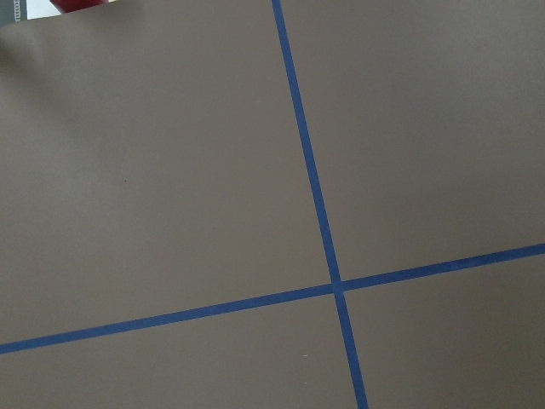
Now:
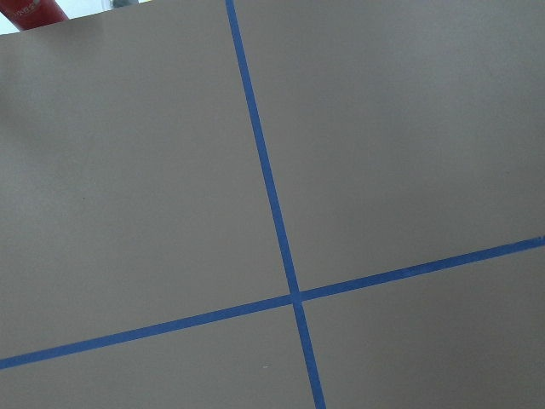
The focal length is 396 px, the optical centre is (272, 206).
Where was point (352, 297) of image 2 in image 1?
[396, 289]
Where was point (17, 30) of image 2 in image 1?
[59, 12]
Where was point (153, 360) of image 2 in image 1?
[192, 345]
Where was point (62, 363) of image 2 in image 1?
[102, 344]
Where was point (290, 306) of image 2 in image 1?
[332, 295]
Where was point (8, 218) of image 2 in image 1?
[51, 199]
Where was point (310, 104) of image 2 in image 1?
[355, 88]
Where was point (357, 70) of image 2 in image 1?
[405, 53]
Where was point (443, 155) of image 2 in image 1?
[496, 143]
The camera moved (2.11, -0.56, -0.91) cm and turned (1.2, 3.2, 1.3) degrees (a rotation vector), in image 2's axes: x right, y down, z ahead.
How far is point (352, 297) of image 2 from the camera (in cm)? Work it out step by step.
Same point in image 1: (396, 289)
Lens distortion: small
With the camera's turn undone = (396, 289) rotated by (-1.2, -3.2, -1.3) degrees = (375, 294)
Parallax in x = 375 - 352 = 23 px
Pixels from centre = 375 - 272 = 103 px
Depth = (focal length * move right - pixels from centre * move ahead) / parallax = (396 * 2.11 - 103 * (-0.91)) / 23 = (835.56 - (-93.73)) / 23 = 929.29 / 23 = 40.4 cm
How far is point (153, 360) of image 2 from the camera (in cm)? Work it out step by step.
Same point in image 1: (192, 345)
Lens distortion: small
With the camera's turn undone = (192, 345) rotated by (-1.2, -3.2, -1.3) degrees = (171, 358)
Parallax in x = 171 - 153 = 18 px
Pixels from centre = 171 - 272 = -101 px
Depth = (focal length * move right - pixels from centre * move ahead) / parallax = (396 * 2.11 - (-101) * (-0.91)) / 18 = (835.56 - 91.91) / 18 = 743.65 / 18 = 41.3 cm
